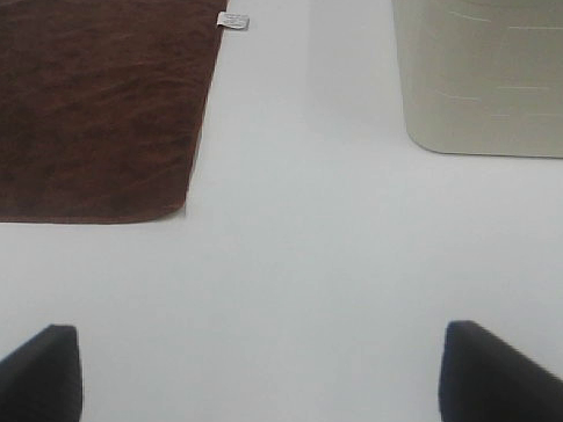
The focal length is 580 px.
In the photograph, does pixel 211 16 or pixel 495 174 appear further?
pixel 211 16

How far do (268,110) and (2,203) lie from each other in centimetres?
23.4

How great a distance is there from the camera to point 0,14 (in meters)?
0.60

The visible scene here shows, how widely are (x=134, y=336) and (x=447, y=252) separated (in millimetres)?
227

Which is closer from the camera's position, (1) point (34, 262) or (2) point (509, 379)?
(2) point (509, 379)

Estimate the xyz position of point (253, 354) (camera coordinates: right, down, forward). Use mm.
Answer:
(-18, 92, 372)

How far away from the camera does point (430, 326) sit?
385mm

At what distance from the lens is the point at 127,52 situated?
1.860ft

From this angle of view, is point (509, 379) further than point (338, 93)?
No

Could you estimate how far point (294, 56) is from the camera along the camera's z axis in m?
0.57

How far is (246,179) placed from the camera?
467 millimetres

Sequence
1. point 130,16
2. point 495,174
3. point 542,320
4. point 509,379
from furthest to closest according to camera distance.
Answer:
point 130,16 > point 495,174 > point 542,320 > point 509,379

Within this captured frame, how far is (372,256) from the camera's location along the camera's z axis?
42.1 centimetres

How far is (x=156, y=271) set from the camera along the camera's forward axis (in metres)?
0.41

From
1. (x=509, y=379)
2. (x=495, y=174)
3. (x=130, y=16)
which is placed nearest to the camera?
(x=509, y=379)

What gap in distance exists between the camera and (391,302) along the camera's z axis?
1.304 feet

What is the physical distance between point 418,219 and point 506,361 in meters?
0.35

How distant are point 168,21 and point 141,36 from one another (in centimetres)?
3.7

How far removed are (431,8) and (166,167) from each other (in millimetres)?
230

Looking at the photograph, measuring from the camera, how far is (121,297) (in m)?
0.40

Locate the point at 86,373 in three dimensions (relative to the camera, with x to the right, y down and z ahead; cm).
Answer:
(-12.2, 10.2, 36.1)

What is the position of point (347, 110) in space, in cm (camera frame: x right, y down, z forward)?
(5.9, -9.0, 52.1)

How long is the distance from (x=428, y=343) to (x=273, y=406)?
0.355 ft
